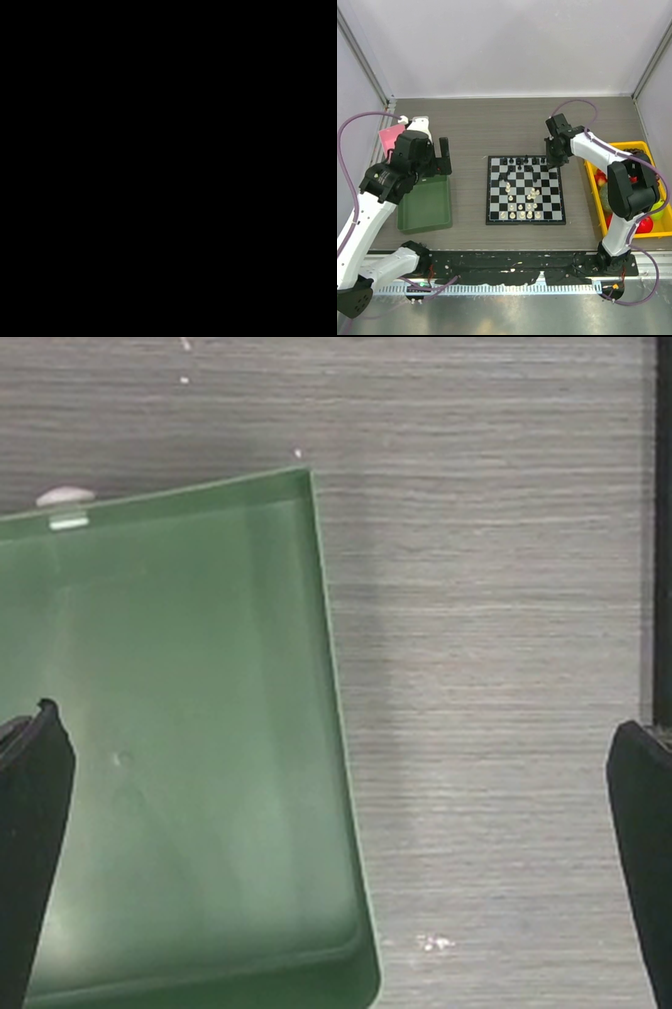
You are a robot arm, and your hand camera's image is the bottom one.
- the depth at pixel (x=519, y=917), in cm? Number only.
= 40.6
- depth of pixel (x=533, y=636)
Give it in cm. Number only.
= 40.1
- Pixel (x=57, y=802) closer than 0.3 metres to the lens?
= Yes.
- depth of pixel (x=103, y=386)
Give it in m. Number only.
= 0.393
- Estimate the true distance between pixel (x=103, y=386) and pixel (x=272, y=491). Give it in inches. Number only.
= 3.5
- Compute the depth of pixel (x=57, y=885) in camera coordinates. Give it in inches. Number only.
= 15.7
